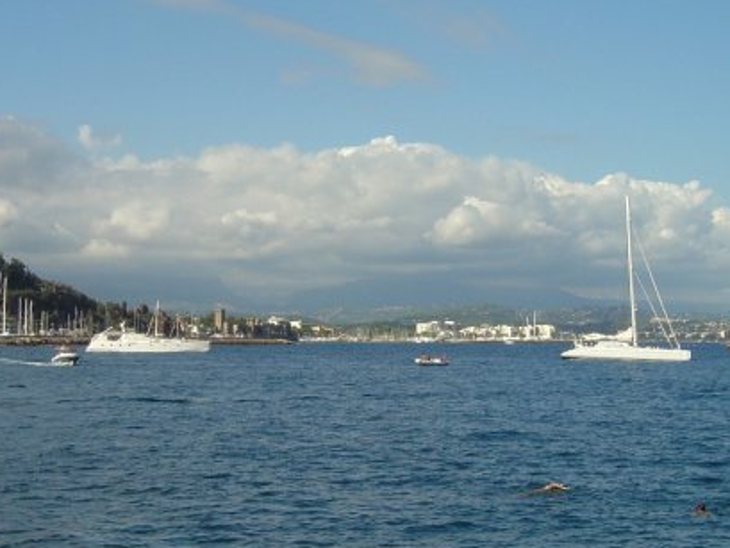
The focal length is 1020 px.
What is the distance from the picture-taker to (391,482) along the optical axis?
31.1m

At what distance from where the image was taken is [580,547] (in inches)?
839

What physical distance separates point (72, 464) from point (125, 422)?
16376mm

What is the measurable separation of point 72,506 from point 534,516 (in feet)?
39.6

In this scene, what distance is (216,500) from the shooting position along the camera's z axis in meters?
28.1

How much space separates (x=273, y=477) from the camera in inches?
1275

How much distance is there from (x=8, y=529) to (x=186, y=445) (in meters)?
17.1

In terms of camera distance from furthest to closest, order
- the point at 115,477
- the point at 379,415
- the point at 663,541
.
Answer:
1. the point at 379,415
2. the point at 115,477
3. the point at 663,541

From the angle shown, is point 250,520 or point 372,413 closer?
point 250,520

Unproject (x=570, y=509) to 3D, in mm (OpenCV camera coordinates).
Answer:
(5254, 6039, 25720)

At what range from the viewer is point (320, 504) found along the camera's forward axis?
89.7 feet

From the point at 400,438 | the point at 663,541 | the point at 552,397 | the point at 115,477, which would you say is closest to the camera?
the point at 663,541

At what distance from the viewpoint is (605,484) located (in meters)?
29.9

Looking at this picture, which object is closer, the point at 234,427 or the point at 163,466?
the point at 163,466

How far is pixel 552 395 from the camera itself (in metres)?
71.6

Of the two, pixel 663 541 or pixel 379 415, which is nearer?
pixel 663 541

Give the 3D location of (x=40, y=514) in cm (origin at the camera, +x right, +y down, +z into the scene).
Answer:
(-805, 601, 2621)

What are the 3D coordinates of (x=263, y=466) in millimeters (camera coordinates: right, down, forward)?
(-3401, 6516, 34831)

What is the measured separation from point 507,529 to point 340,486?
26.7ft

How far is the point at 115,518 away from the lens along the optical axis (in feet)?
83.8

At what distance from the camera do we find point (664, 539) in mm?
22053

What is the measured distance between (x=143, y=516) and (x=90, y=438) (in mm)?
19263

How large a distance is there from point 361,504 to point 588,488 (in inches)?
270
